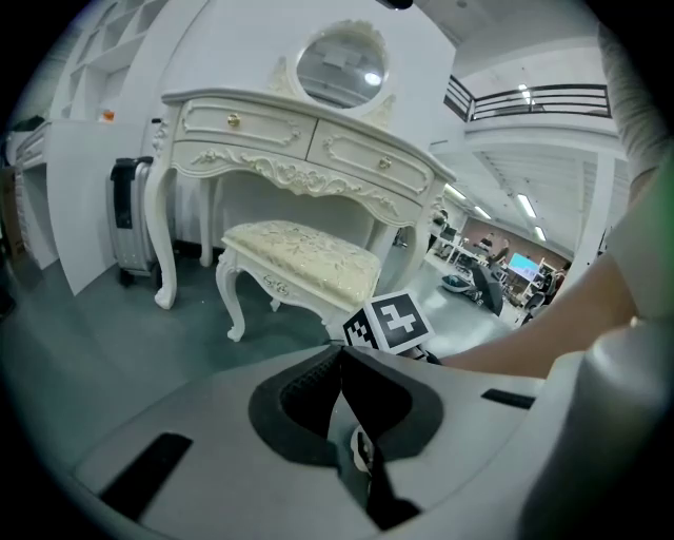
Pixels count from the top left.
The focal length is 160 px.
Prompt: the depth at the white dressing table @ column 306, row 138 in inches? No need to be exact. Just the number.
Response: 13

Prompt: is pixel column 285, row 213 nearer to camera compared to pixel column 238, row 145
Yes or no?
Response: no

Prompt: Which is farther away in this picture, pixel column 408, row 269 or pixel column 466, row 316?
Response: pixel column 466, row 316

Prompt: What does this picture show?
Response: The picture shows a gripper in front of ornate white furniture inside a large, bright indoor space.

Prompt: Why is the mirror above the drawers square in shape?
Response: The mirror is rounded, not square.

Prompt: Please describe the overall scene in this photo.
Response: An ornate white table with two drawers and a rounded mirror stands on a dark greenish floor, with a matching upholstered seat in front of it. A silver suitcase stands to the left, and a bright work area with a lit screen and an upper railing is visible in the background on the right. The jaws of a gripper and a person's arm appear in the foreground.

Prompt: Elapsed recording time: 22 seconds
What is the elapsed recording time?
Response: The elapsed recording time is 22 seconds.

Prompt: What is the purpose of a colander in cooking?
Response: A colander is used to drain liquid from foods such as cooked pasta or washed vegetables.

